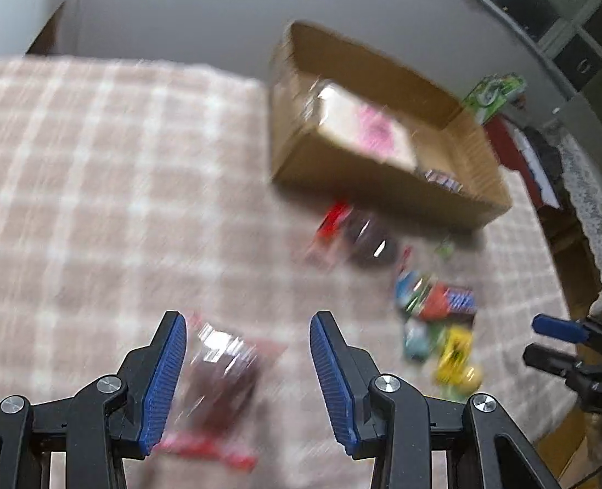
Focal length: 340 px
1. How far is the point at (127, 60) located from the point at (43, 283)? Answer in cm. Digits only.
68.4
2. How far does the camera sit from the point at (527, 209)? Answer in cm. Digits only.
47.8
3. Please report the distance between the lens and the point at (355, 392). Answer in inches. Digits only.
3.0
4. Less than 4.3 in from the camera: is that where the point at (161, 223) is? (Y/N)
N
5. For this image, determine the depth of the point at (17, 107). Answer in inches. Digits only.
7.0
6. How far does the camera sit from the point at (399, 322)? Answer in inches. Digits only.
10.0
